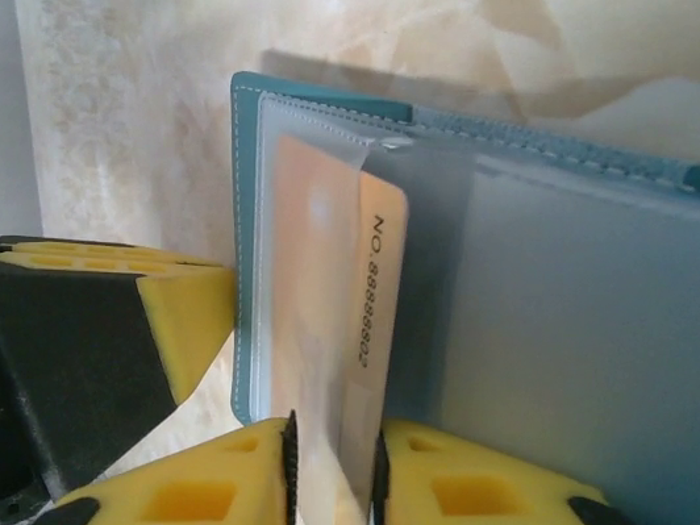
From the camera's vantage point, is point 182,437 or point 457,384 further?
point 182,437

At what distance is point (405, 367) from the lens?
0.294ft

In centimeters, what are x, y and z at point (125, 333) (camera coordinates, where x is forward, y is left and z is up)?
(12.2, 5.4, -1.7)

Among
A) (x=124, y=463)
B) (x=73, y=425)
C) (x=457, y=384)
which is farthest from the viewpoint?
(x=124, y=463)

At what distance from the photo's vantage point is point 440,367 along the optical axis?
83mm

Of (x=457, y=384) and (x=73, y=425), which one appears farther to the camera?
(x=73, y=425)

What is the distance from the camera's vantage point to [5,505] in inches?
4.71

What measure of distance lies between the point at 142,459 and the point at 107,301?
0.206 m

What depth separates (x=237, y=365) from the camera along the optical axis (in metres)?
0.153

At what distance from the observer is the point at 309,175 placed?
0.094 m

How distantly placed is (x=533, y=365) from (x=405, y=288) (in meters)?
0.024

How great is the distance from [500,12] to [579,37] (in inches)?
0.55

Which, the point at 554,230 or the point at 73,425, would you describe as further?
the point at 73,425

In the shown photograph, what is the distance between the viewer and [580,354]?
65mm

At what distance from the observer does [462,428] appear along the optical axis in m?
0.082

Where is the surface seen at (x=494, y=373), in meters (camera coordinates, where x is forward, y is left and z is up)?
(0.076, -0.021, -0.016)

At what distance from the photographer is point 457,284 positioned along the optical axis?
0.256 feet

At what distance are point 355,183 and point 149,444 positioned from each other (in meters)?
0.250

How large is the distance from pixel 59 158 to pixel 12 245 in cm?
25.9

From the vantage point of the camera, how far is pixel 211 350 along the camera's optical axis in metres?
0.141

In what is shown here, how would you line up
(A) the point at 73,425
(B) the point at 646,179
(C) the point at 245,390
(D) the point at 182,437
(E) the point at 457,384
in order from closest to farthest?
(B) the point at 646,179 < (E) the point at 457,384 < (A) the point at 73,425 < (C) the point at 245,390 < (D) the point at 182,437

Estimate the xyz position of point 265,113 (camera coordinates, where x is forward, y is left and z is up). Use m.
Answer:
(0.114, 0.019, 0.033)

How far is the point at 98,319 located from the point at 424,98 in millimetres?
88
